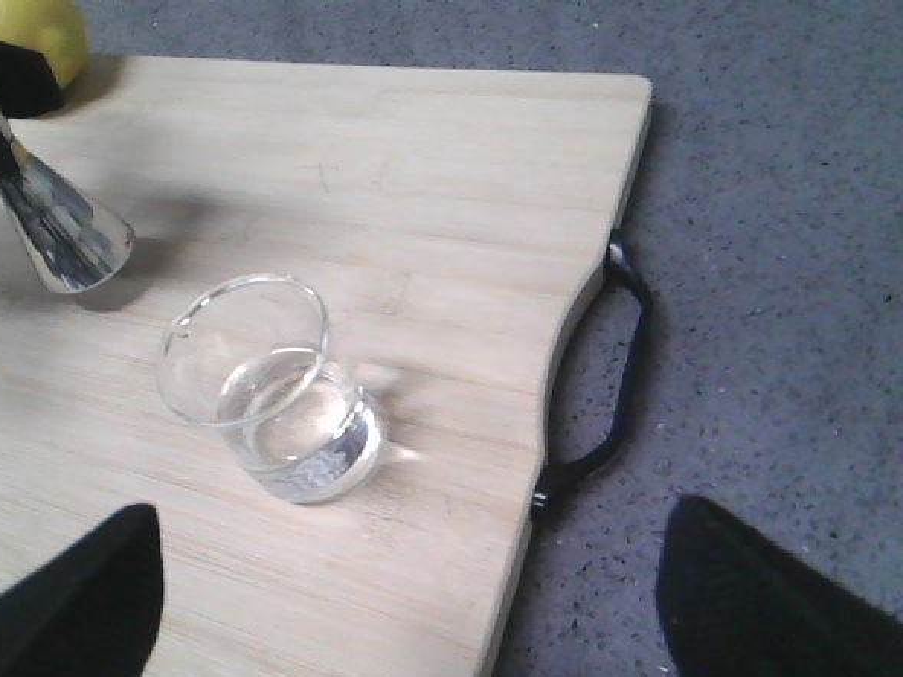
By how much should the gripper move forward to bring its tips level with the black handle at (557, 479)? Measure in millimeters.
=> 98 mm along the approach axis.
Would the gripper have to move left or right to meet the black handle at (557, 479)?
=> It's right for the black handle at (557, 479).
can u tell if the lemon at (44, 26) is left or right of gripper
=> For the lemon at (44, 26), it's left.
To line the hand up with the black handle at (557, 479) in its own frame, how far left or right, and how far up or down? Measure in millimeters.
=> It's 42 mm to the right and 45 mm down in the gripper's frame.
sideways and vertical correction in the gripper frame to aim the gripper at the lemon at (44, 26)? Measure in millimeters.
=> In the end effector's frame, pointing the fingers straight at the lemon at (44, 26) calls for a shift of 177 mm to the left and 89 mm up.
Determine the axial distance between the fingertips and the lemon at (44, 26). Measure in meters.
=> About 0.297 m.
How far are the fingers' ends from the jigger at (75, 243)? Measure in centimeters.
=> Estimated at 22.6 cm.
